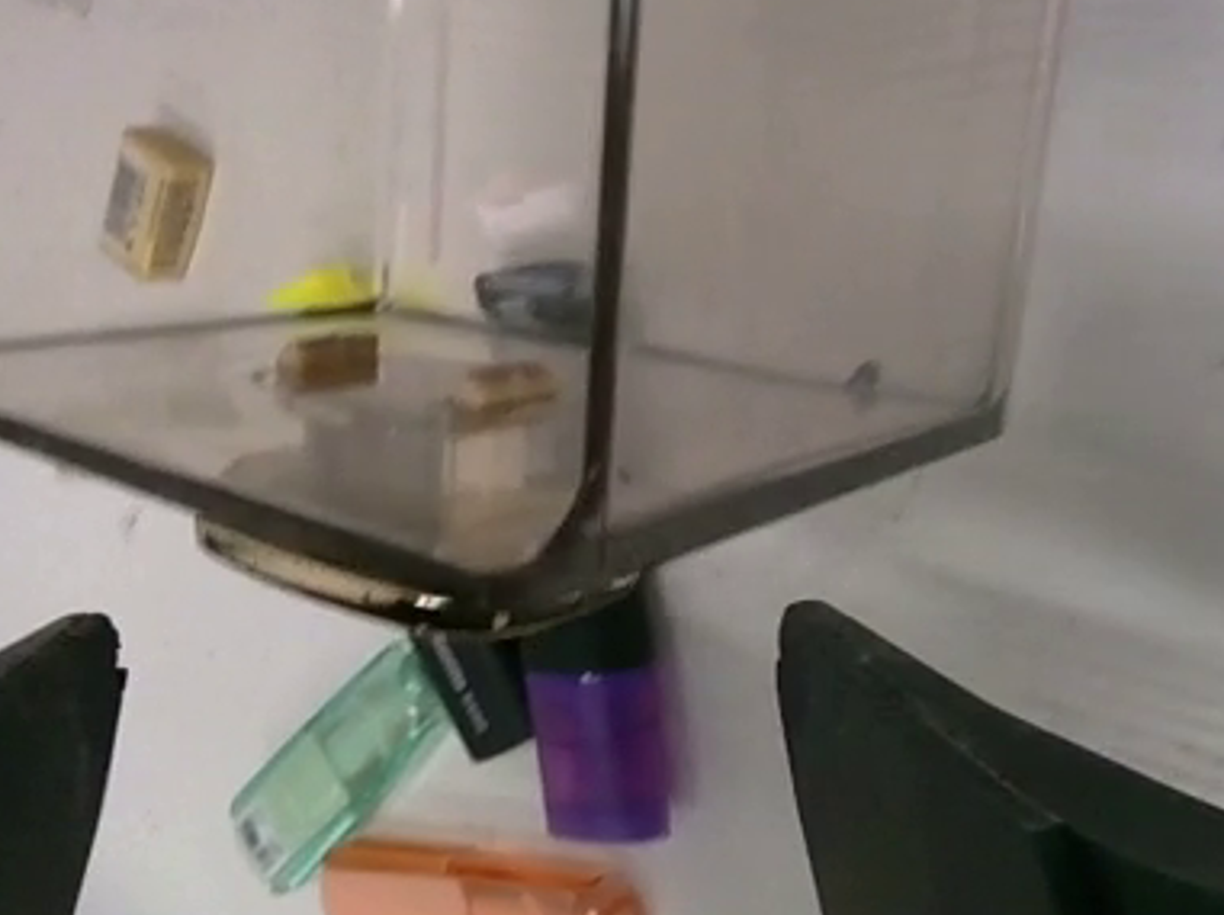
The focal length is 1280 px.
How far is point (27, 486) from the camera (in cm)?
38.4
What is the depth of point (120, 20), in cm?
31.8
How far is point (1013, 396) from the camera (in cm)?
18.5
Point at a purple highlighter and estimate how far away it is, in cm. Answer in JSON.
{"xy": [595, 695], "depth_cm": 22.6}
